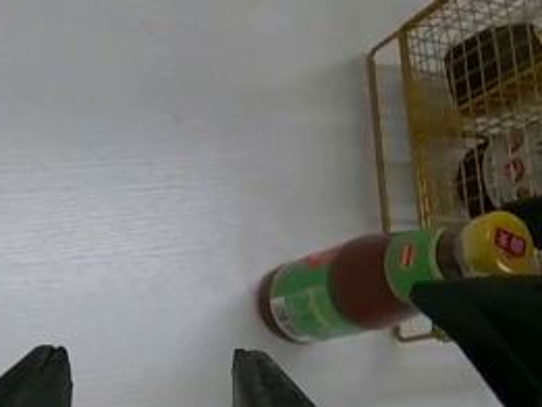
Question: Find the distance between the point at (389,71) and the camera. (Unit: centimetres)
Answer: The point at (389,71) sits about 62.4 cm away.

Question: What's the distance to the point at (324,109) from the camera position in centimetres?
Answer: Approximately 58.6 cm.

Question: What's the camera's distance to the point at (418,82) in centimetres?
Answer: Looks like 61.5 cm.

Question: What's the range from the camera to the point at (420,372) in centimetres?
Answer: About 56.9 cm.

